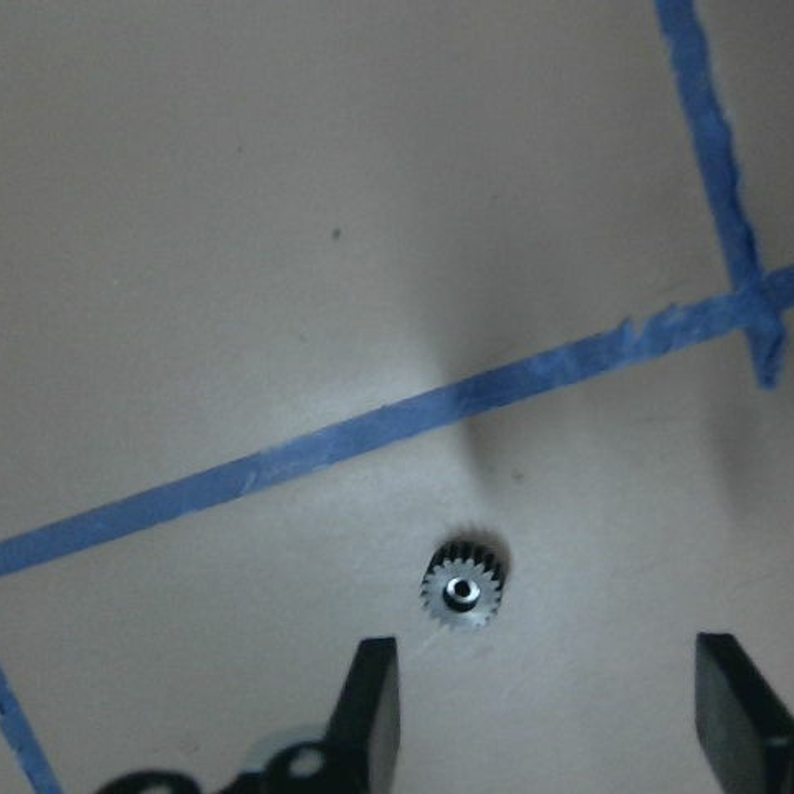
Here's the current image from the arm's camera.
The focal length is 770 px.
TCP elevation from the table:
51 mm.
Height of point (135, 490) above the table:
0 mm.
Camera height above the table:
196 mm.
